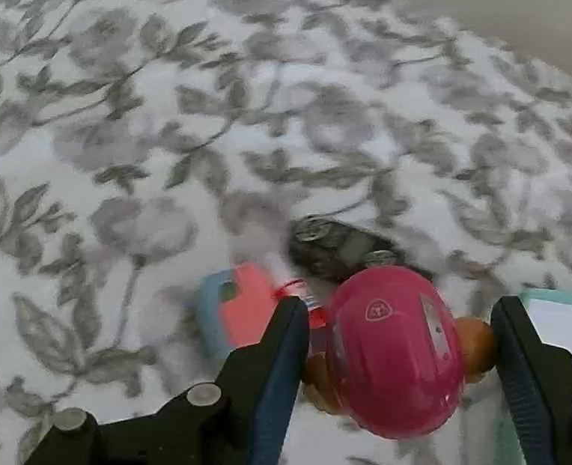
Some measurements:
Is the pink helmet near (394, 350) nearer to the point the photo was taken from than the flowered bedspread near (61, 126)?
yes
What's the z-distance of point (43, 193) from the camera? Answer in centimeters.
27.8 centimeters
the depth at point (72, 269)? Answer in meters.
0.262 meters
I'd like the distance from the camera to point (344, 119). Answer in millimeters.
330 millimeters
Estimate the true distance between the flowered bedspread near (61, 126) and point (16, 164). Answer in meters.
0.044 meters
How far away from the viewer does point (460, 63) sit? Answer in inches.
15.4 inches
